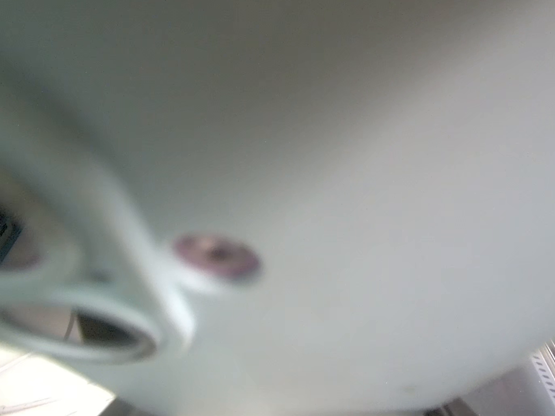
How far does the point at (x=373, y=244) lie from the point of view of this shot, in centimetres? 3.6cm
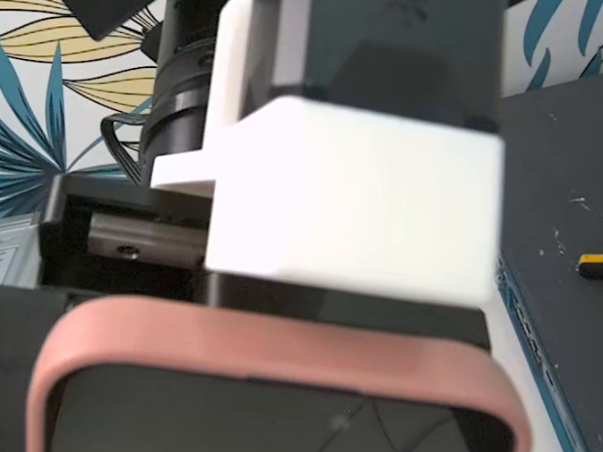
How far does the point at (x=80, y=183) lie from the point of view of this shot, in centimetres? 13.6cm
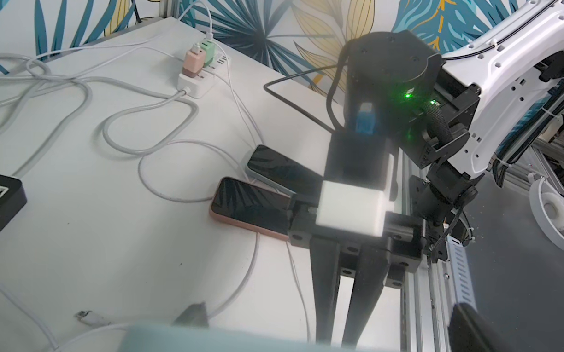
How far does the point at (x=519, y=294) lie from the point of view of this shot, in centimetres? 55.9cm
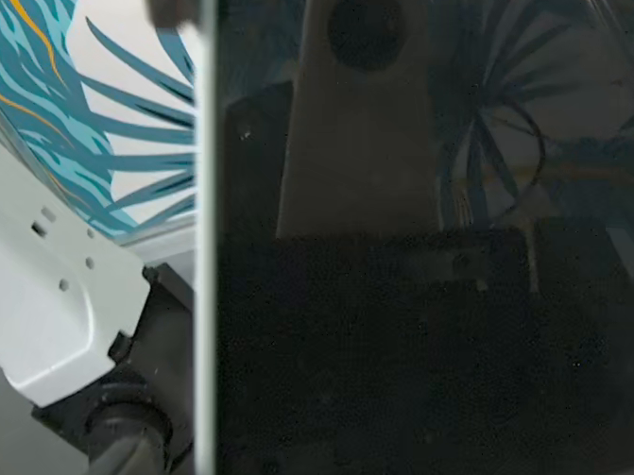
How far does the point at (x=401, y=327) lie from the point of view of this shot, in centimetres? 9.5cm
